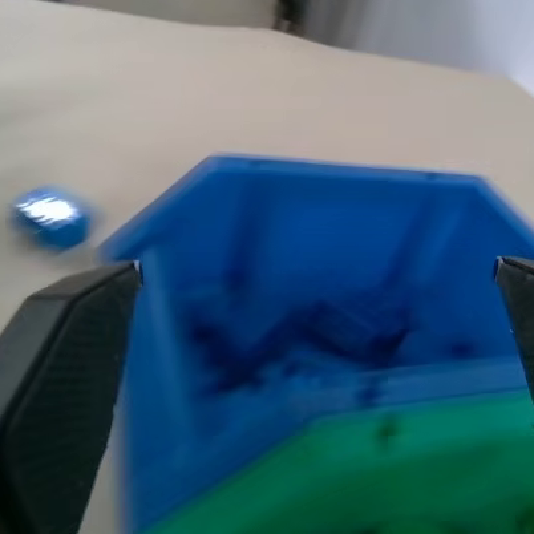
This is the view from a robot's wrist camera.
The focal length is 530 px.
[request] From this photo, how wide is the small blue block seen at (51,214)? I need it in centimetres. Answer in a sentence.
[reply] The width of the small blue block seen at (51,214) is 3.9 cm.
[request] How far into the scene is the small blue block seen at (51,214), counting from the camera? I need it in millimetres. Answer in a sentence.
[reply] The small blue block seen at (51,214) sits 258 mm from the camera.
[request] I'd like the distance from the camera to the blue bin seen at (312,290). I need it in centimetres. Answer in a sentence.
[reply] From the lens, the blue bin seen at (312,290) is about 26.1 cm away.
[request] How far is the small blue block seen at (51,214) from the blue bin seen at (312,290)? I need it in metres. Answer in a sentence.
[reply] The distance of the small blue block seen at (51,214) from the blue bin seen at (312,290) is about 0.134 m.
